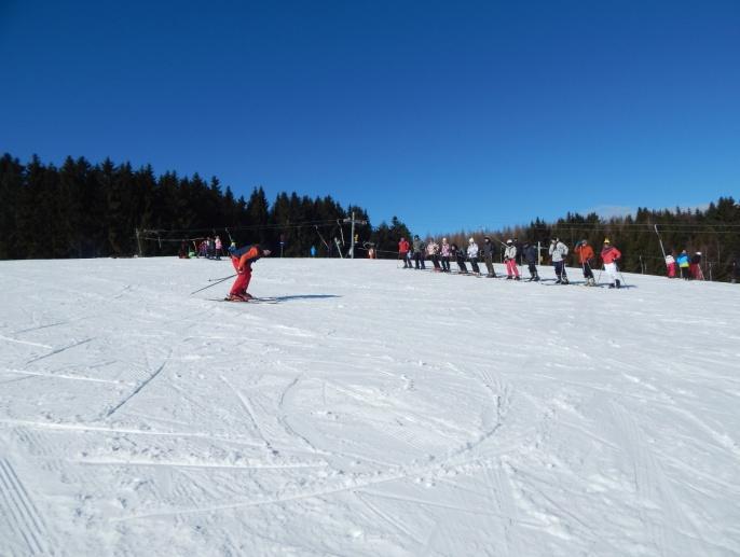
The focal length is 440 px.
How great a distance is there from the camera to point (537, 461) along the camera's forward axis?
293 centimetres

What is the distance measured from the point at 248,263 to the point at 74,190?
172ft

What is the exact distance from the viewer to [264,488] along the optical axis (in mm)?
2516

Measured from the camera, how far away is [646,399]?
4227 mm

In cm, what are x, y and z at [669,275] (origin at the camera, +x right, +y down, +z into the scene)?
(1484, -16, 2180)

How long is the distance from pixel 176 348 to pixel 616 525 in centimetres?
538

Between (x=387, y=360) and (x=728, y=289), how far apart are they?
16.2 metres

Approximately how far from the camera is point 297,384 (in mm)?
4473

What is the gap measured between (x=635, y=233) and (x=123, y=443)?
9055cm

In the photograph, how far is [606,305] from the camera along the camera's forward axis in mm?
11359

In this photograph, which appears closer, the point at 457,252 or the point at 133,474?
the point at 133,474

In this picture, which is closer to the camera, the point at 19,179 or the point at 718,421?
the point at 718,421

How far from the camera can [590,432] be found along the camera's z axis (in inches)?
135

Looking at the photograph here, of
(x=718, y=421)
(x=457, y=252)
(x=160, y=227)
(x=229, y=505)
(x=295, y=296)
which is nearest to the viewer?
(x=229, y=505)

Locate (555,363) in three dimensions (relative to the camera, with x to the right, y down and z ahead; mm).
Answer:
(2339, 1077, 5559)

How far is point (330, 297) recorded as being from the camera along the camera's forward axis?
11883 mm

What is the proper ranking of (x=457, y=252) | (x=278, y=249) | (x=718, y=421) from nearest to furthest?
(x=718, y=421) → (x=457, y=252) → (x=278, y=249)

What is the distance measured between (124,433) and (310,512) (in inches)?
67.2

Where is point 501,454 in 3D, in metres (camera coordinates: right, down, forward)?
(0.90, 1.21, 3.03)

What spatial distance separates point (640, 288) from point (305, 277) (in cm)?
1235

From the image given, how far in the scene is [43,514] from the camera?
2.23 m

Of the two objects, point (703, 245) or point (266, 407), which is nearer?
point (266, 407)

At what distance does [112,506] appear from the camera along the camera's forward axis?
7.54ft
